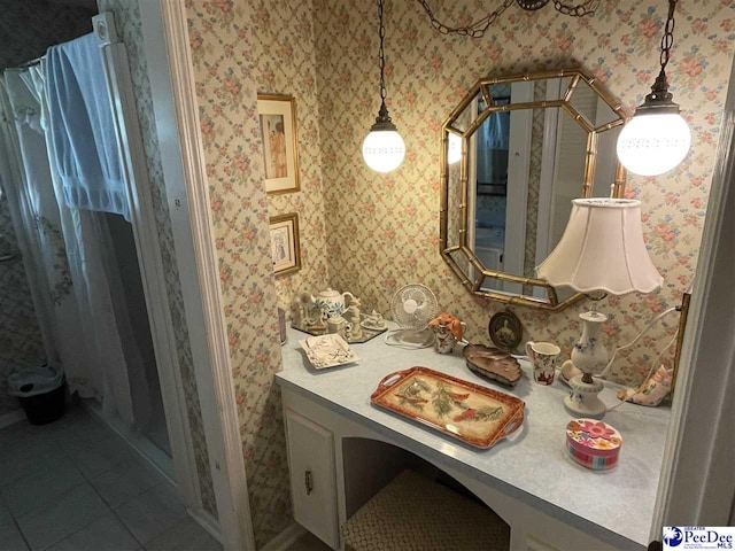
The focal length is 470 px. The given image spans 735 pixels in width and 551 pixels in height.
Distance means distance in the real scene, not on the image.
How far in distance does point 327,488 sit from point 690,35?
1740 millimetres

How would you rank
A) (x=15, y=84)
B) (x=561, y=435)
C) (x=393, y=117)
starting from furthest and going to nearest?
(x=15, y=84) → (x=393, y=117) → (x=561, y=435)

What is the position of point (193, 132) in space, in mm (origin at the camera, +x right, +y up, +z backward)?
(-490, 403, -1312)

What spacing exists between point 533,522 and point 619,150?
976mm

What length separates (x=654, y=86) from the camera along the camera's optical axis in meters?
1.09

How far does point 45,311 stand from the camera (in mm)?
2783

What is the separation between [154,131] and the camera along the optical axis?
4.89 ft

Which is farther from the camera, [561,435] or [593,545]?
[561,435]

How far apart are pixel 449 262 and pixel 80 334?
2.23 meters

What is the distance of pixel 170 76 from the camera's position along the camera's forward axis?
1271 millimetres

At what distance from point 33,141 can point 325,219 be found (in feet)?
5.24

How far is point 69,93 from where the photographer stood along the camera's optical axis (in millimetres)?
1844

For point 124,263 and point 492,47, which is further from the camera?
point 124,263

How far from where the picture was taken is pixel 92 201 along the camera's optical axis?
1982 millimetres

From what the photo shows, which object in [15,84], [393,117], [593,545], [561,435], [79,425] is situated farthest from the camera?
[79,425]

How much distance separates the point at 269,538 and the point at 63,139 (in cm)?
188

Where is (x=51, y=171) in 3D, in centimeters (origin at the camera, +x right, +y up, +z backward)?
(-163, 54, -240)

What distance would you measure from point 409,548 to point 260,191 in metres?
1.24

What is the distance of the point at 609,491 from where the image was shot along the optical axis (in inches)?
42.3

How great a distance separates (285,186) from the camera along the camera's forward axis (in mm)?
1948

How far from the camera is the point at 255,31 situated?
1.73 metres

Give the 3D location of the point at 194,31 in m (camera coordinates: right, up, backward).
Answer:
(-0.48, 0.67, -1.28)
